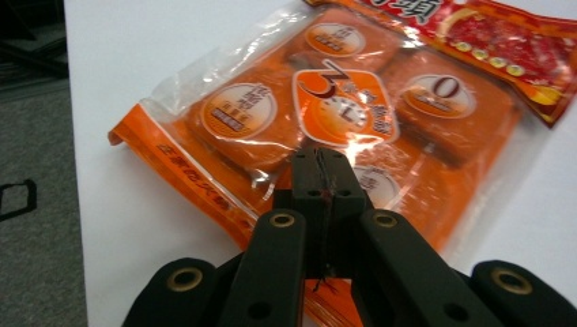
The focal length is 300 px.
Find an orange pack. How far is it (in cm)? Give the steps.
Pixel: (373, 82)
Opposite edges: (117, 125), (525, 125)
Apparent size = 525 - 117 = 408 px
Physical size ≈ 22.2 cm
Depth = focal length * physical size / apparent size = 300 * 22.2 / 408 = 16.3 cm
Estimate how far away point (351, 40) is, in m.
0.18
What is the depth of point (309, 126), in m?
0.14
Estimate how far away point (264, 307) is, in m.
0.05
